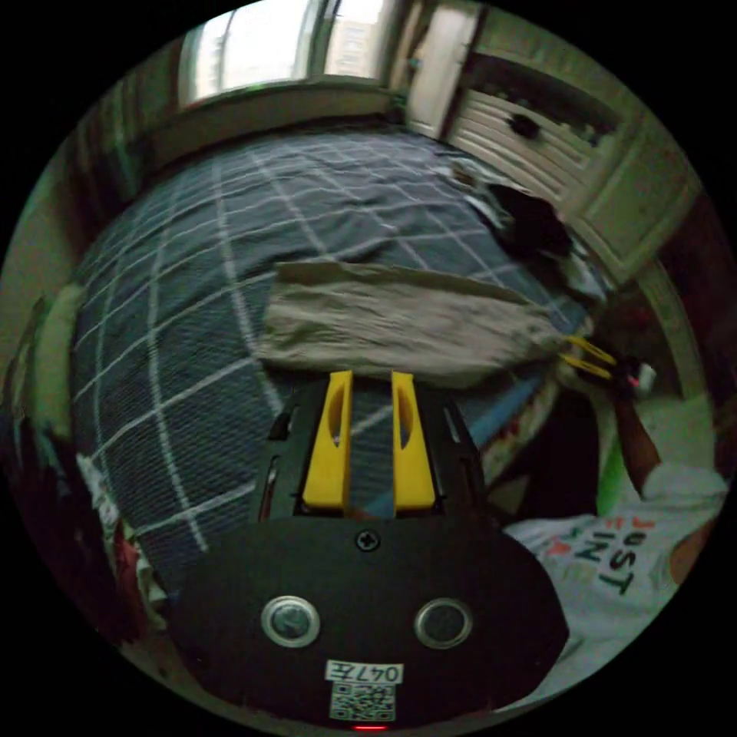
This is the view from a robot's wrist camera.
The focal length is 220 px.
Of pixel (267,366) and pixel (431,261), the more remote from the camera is pixel (431,261).
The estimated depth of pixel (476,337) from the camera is 0.40 m.
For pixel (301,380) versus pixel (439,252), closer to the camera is pixel (301,380).
